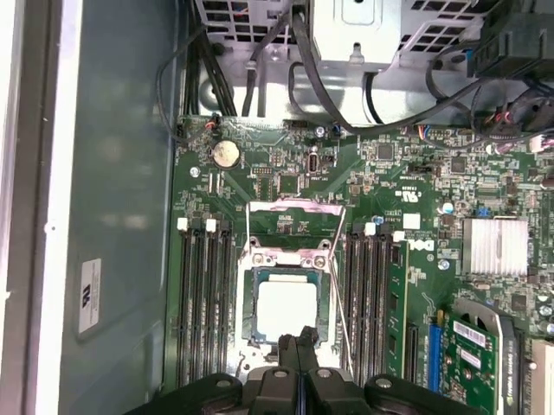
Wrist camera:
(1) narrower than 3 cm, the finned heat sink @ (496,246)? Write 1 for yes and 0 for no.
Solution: 0
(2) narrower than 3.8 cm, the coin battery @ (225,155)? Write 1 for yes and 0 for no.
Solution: 1
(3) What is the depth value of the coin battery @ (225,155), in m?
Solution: About 0.259 m.
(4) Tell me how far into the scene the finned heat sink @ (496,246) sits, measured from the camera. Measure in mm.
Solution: About 258 mm.
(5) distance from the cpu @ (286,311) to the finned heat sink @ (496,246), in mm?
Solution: About 167 mm.
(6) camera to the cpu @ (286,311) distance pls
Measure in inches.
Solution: About 10.0 in.
